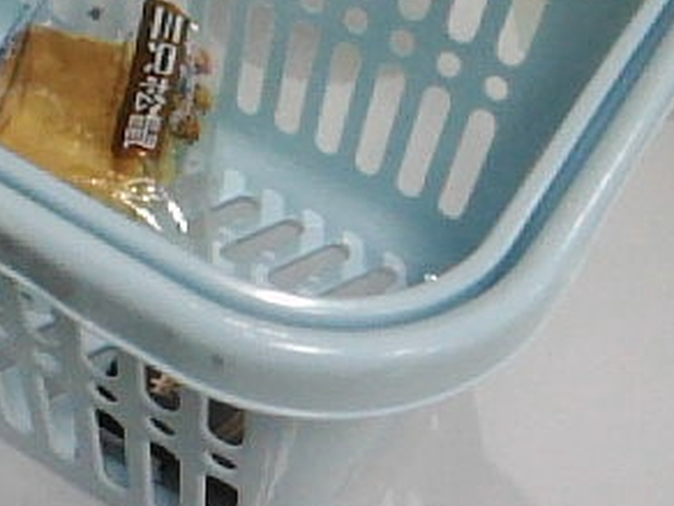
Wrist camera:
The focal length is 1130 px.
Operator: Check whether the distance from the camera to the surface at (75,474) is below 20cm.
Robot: Nope
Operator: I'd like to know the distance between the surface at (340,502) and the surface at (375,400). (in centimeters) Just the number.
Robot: 18.8
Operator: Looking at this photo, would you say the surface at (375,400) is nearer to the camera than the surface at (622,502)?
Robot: Yep
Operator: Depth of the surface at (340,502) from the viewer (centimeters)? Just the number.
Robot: 40.2
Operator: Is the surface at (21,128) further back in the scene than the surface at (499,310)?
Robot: Yep
